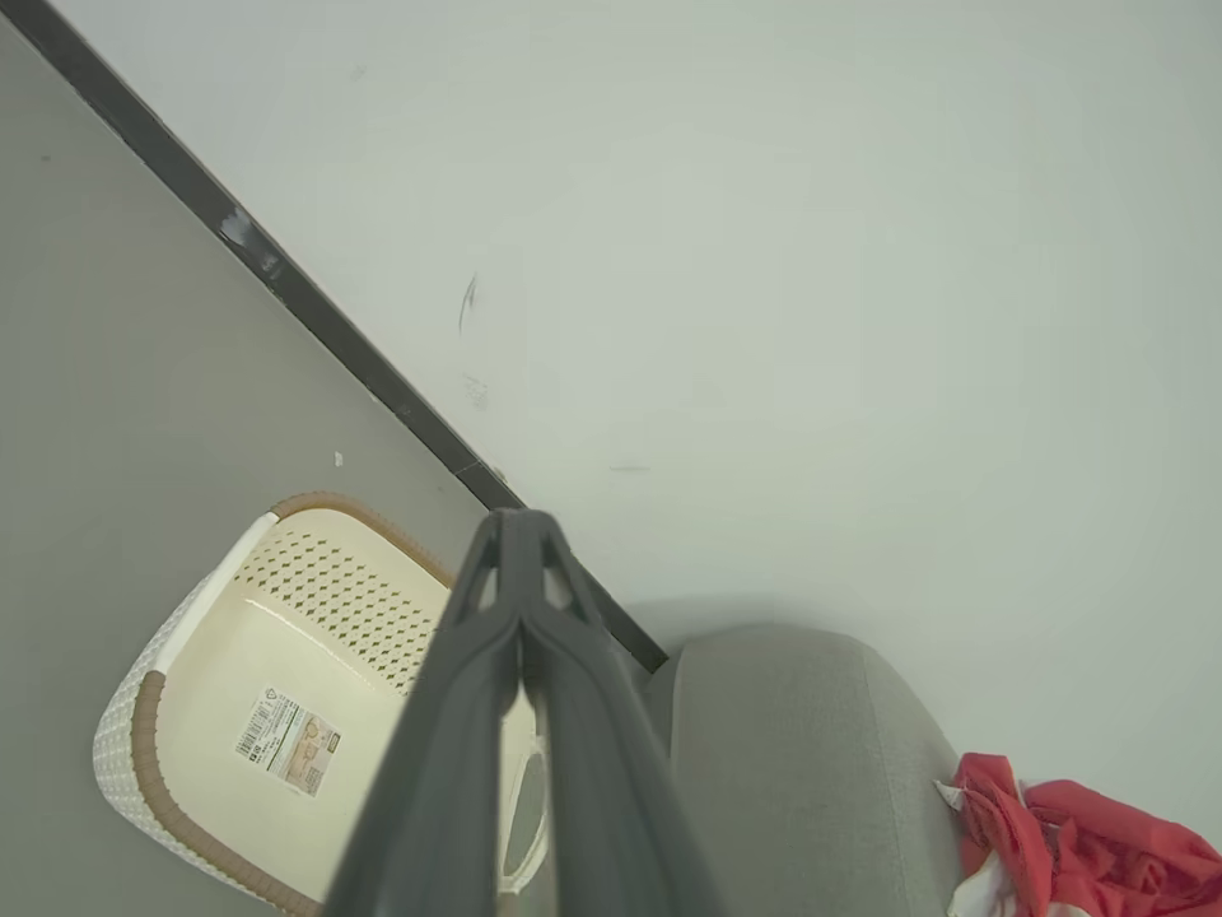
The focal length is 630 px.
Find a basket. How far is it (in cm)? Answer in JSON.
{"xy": [255, 708], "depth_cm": 45.7}
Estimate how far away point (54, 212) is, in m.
0.480
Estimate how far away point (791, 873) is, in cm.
52.0
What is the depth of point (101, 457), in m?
0.444
